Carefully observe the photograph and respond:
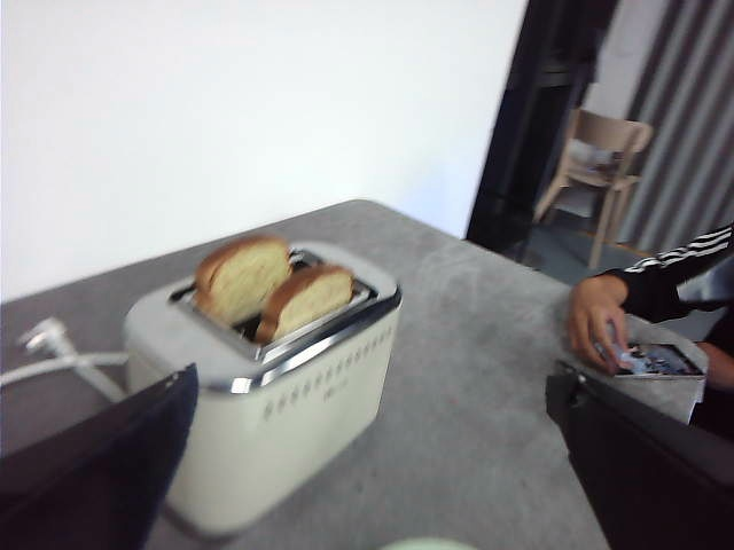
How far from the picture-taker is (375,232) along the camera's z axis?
1.10m

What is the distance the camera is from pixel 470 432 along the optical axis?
627 mm

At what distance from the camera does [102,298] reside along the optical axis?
756 millimetres

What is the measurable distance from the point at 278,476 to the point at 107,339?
35.0 centimetres

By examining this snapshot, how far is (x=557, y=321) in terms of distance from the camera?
888 mm

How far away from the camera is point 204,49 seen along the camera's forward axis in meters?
0.78

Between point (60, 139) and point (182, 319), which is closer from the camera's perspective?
point (182, 319)

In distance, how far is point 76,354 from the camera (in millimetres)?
642

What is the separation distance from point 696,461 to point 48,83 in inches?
30.23

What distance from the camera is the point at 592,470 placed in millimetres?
112

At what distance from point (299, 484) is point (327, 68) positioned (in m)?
0.77

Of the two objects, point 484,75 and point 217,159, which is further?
point 484,75

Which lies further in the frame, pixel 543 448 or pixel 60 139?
pixel 60 139

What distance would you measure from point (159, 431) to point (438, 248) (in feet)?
3.24

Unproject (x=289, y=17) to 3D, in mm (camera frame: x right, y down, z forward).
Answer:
(-144, -433, 875)

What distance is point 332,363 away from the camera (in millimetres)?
454

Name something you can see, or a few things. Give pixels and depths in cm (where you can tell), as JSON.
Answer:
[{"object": "white cord", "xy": [52, 364]}, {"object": "narrower slice", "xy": [242, 279], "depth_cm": 47.7}]

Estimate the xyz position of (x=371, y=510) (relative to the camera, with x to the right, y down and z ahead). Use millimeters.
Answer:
(-4, 231, 514)
